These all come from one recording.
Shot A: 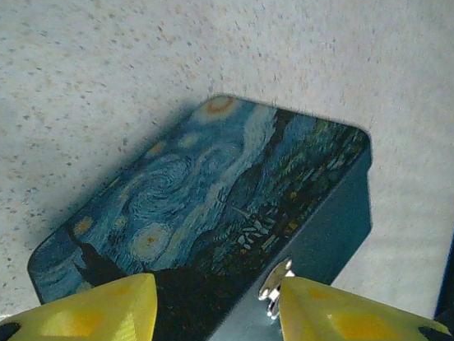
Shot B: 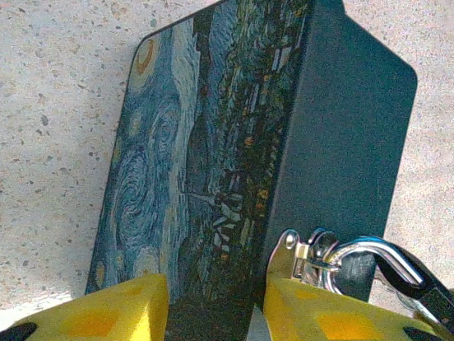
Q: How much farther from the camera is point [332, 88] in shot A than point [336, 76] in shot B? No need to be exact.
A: 0.26 meters
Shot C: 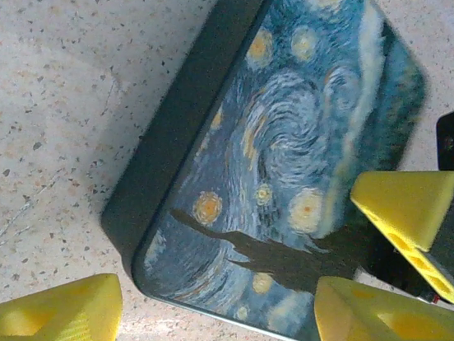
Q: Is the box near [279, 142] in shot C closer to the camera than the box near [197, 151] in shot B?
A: No
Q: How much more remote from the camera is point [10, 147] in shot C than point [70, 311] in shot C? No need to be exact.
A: 0.08 meters
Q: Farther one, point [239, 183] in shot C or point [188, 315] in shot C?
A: Point [188, 315] in shot C
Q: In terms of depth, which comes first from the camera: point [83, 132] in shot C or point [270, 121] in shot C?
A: Point [270, 121] in shot C
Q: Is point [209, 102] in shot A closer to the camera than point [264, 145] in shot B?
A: No
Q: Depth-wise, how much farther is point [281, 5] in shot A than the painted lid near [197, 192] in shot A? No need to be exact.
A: 0.13 meters
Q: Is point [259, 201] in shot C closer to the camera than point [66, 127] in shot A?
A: Yes
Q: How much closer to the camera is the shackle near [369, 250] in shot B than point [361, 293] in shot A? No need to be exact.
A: 0.37 meters
